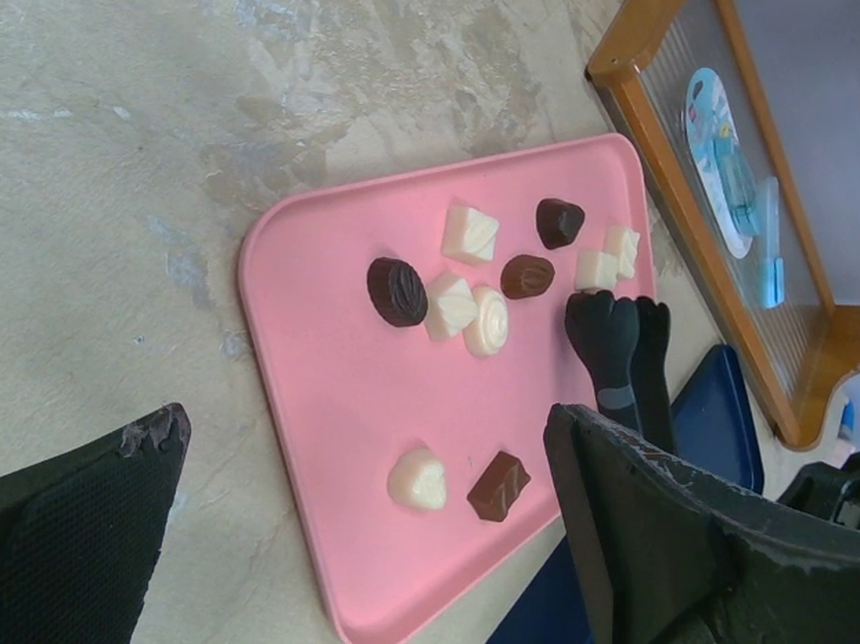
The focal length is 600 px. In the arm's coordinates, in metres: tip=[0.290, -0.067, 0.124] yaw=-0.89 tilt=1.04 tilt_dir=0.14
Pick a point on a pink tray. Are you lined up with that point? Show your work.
Pink tray: at (378, 391)
Where the gripper would land if it went straight down: (200, 381)
Error right in the picture ≈ 0.086 m
Error up in the picture ≈ -0.011 m
Picture right, in the arm's axes = (cos(yaw), sin(yaw)) = (cos(-0.89), sin(-0.89)) = (0.629, -0.777)
Picture up, in the arm's axes = (-sin(yaw), cos(yaw)) = (0.777, 0.629)
Move = error right · picture right + error up · picture up = 0.086 · (0.629, -0.777) + (-0.011) · (0.777, 0.629) = (0.046, -0.074) m
New position = tip + move = (0.290, -0.067) + (0.046, -0.074) = (0.336, -0.141) m
Distance to move = √(0.046² + (-0.074)²) = 0.087 m
Lined up (within 0.02 m)? 0.087 ≥ 0.02, so no
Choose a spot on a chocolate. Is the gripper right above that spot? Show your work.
Chocolate: at (493, 495)
Where the gripper would land if it went straight down: (200, 381)
Error right in the picture ≈ 0.157 m
Error up in the picture ≈ -0.072 m
Picture right, in the arm's axes = (cos(yaw), sin(yaw)) = (cos(-0.89), sin(-0.89)) = (0.629, -0.777)
Picture up, in the arm's axes = (-sin(yaw), cos(yaw)) = (0.777, 0.629)
Move = error right · picture right + error up · picture up = 0.157 · (0.629, -0.777) + (-0.072) · (0.777, 0.629) = (0.043, -0.167) m
New position = tip + move = (0.290, -0.067) + (0.043, -0.167) = (0.333, -0.234) m
Distance to move = √(0.043² + (-0.167)²) = 0.172 m
Lined up (within 0.02 m)? 0.172 ≥ 0.02, so no
